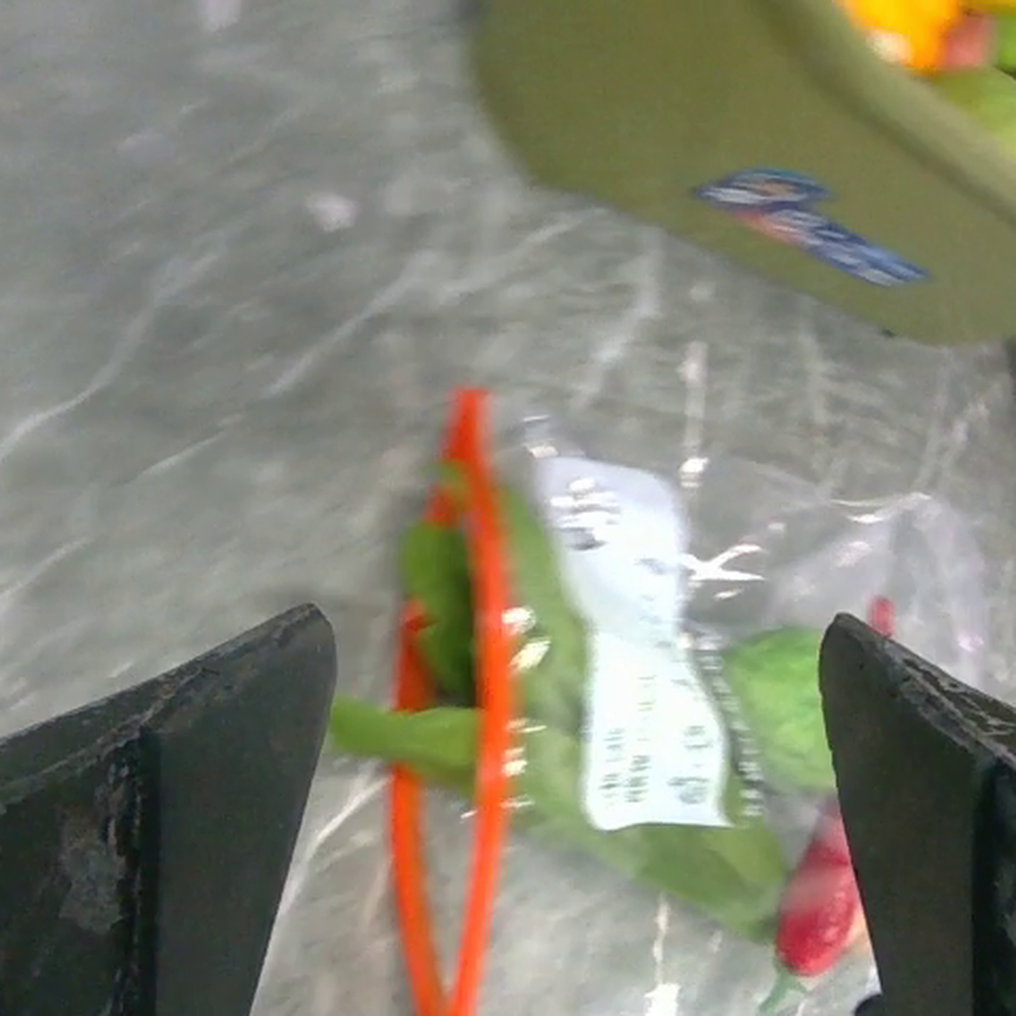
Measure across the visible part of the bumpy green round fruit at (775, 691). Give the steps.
Physical size ≈ 6.9 cm
Edges: (770, 633), (785, 787)
Size in the image = sqrt((785 - 770)^2 + (787 - 633)^2) = 155 px
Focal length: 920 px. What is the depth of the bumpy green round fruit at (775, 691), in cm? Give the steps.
Depth = focal length * physical size / size in the image = 920 * 6.9 / 155 = 41.0 cm
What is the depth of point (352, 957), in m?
0.31
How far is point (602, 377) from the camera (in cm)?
39.3
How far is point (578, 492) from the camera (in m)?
0.33
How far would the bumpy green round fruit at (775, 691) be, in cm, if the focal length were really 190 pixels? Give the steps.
Depth = focal length * physical size / size in the image = 190 * 6.9 / 155 = 8.5 cm
